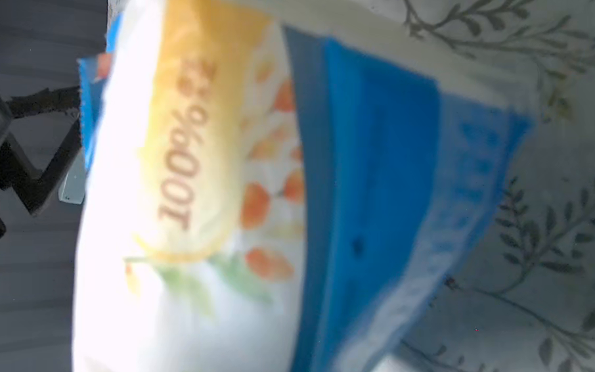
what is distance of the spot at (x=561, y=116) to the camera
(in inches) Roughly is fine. roughly 5 in
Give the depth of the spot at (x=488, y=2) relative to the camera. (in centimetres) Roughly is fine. roughly 14 cm
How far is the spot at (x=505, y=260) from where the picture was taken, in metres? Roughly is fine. roughly 0.14 m
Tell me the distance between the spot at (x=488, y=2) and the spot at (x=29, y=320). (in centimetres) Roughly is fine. roughly 73 cm
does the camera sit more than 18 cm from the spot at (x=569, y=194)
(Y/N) N
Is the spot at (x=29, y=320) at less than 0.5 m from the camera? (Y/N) N
